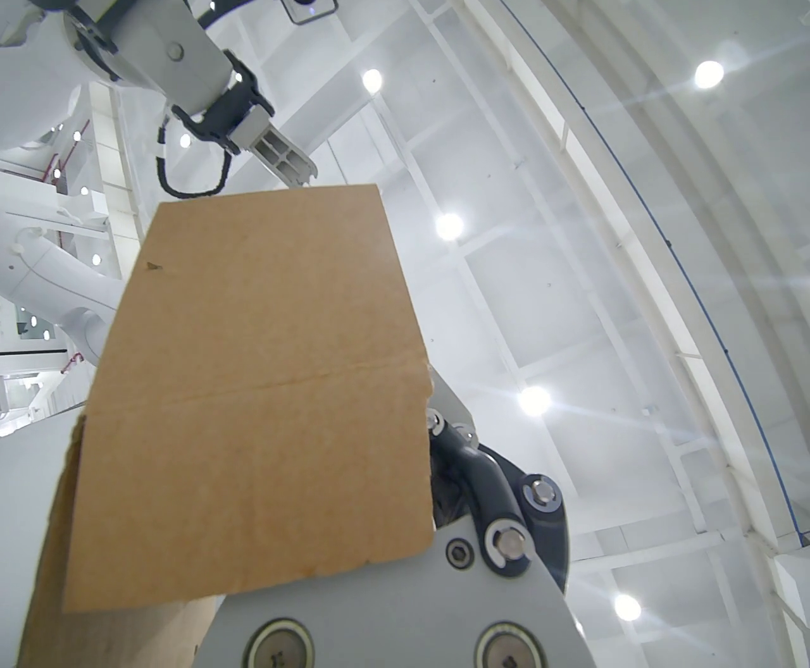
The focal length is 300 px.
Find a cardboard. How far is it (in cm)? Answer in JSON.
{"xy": [254, 446], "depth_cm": 5.8}
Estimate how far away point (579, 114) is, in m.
3.794
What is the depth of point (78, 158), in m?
5.701
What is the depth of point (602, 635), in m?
3.968
